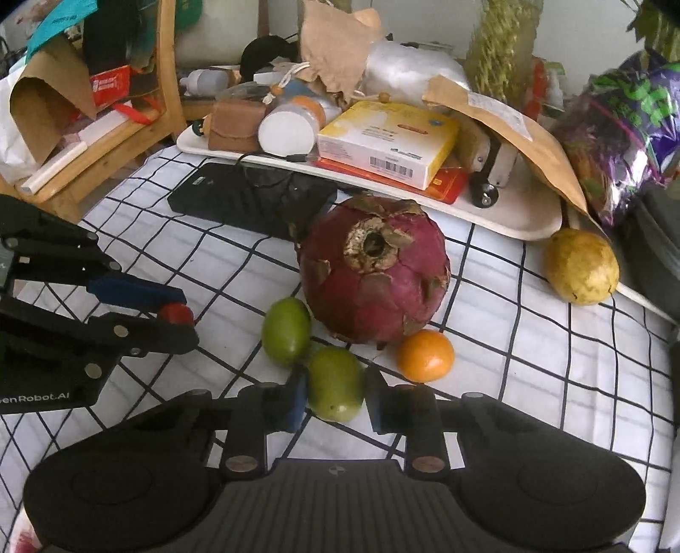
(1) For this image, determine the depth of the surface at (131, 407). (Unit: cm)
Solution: ~15.6 cm
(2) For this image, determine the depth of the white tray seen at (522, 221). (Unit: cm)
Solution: ~23.4 cm
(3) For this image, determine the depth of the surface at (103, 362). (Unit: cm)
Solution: ~9.8 cm
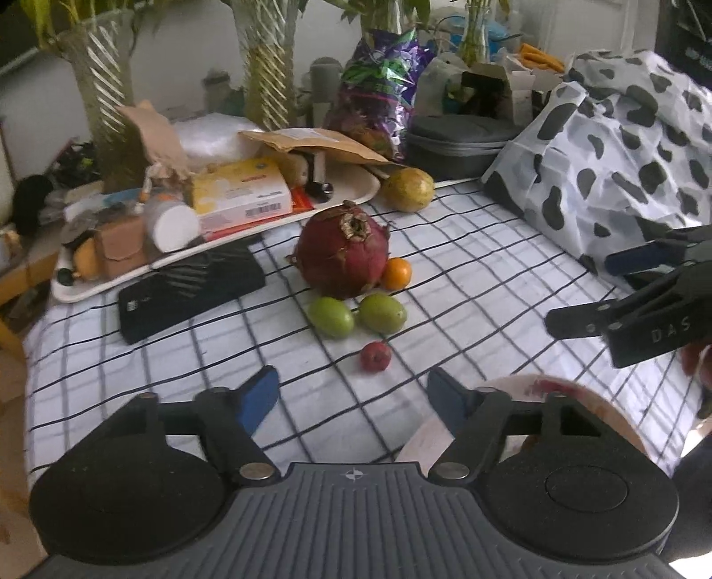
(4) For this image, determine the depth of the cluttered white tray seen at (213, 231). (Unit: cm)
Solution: ~33.2 cm
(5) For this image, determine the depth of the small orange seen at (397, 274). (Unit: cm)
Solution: ~28.5 cm
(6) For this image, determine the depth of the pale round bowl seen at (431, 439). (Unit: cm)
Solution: ~17.7 cm
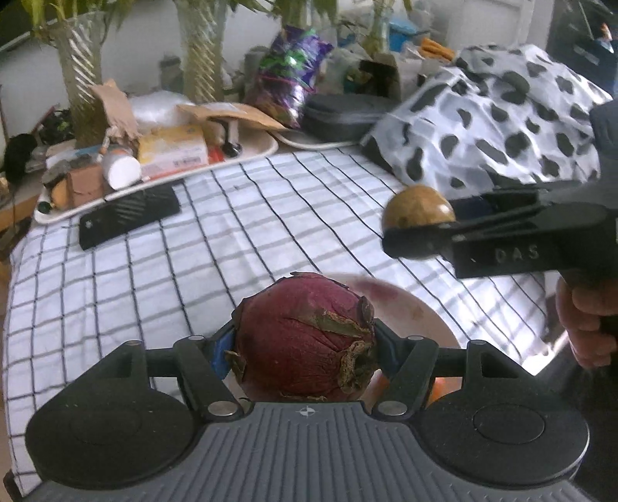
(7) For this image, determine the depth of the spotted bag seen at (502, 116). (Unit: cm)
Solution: ~43.3 cm
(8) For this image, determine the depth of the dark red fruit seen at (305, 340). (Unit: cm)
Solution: ~10.7 cm
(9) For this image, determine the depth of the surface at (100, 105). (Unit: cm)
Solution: ~36.8 cm
